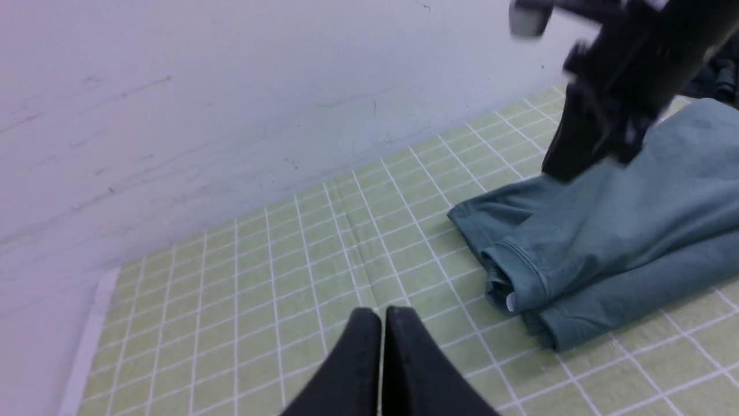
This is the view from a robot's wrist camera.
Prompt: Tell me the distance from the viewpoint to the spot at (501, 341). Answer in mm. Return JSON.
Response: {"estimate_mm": 457}

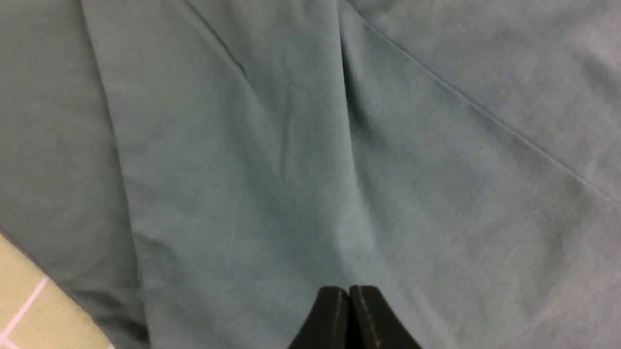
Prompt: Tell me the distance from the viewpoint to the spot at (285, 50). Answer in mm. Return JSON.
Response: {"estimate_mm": 253}

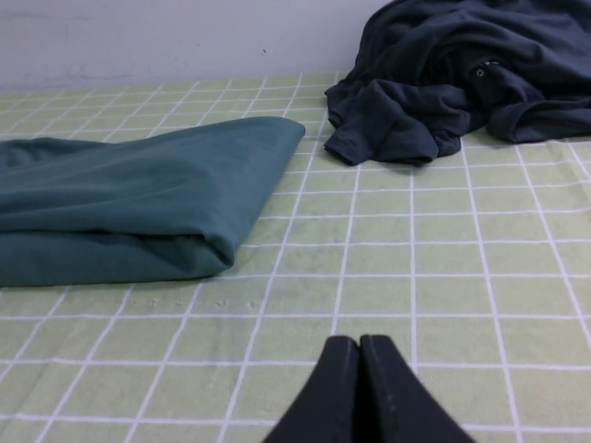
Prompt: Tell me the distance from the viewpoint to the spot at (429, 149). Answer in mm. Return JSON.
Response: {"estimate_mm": 494}

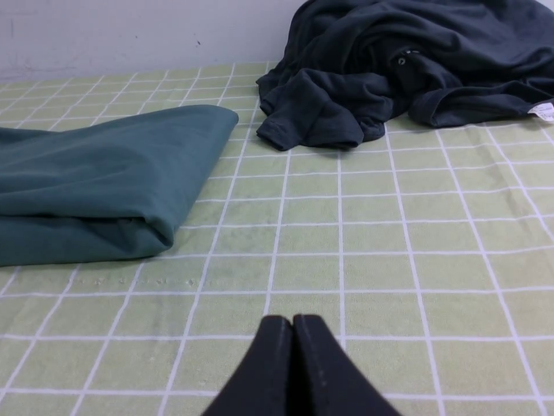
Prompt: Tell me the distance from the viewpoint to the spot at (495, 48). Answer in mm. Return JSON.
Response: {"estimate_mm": 543}

